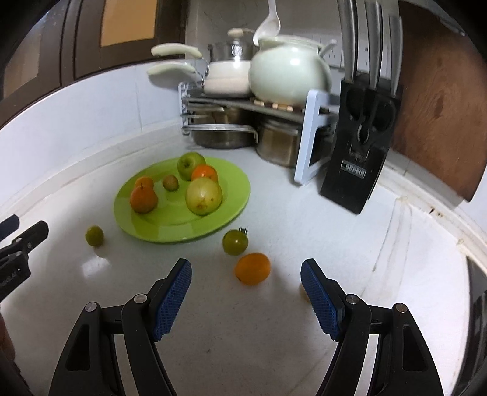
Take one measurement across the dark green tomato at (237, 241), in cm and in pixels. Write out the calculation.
Physical size ≈ 2.9 cm
Endpoints: (222, 245), (248, 239)
Size in pixels = √((248 − 222)² + (245 − 239)²) = 27 px
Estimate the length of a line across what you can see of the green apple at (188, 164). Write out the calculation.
Physical size ≈ 4.7 cm
Endpoints: (179, 174), (199, 154)
Size in pixels = √((199 − 179)² + (174 − 154)²) = 28 px
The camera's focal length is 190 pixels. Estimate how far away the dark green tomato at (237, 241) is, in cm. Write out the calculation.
Distance from the camera = focal length × physical size / size in pixels = 190 × 2.9 / 27 = 20.4 cm
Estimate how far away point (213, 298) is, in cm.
16.5
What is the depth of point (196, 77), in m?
0.447
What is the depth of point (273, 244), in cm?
22.2
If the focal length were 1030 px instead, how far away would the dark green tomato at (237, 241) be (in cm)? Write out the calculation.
Distance from the camera = focal length × physical size / size in pixels = 1030 × 2.9 / 27 = 110.6 cm
